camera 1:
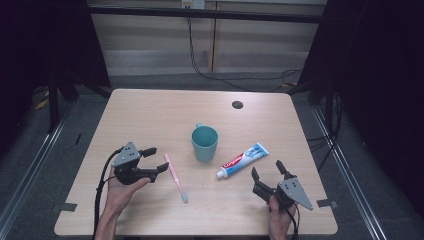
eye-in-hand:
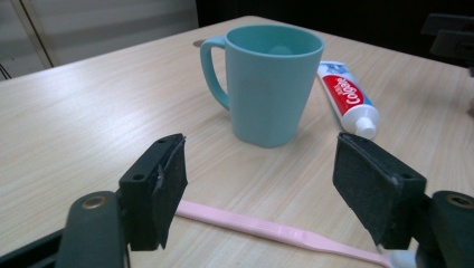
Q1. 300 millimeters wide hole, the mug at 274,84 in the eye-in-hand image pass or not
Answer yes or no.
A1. Yes.

